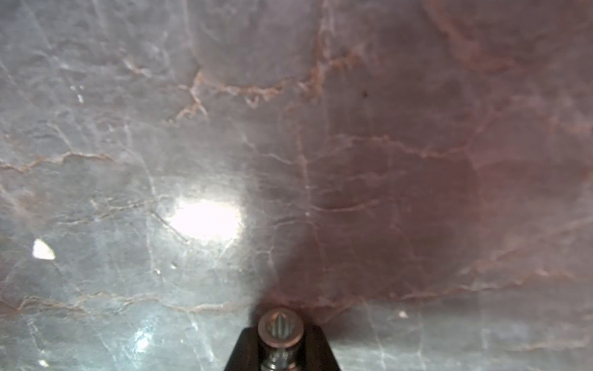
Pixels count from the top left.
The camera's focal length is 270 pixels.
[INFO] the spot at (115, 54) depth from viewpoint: 0.067 metres
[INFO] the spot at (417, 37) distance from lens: 0.062 metres
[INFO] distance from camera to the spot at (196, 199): 0.080 metres
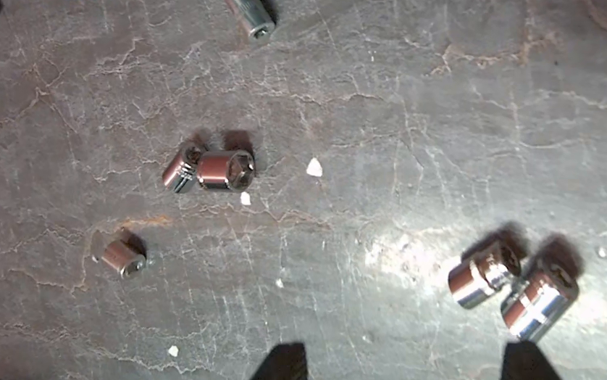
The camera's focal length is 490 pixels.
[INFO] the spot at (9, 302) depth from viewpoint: 0.449 metres
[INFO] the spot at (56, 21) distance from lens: 0.331 metres
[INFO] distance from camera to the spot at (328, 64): 0.217 metres
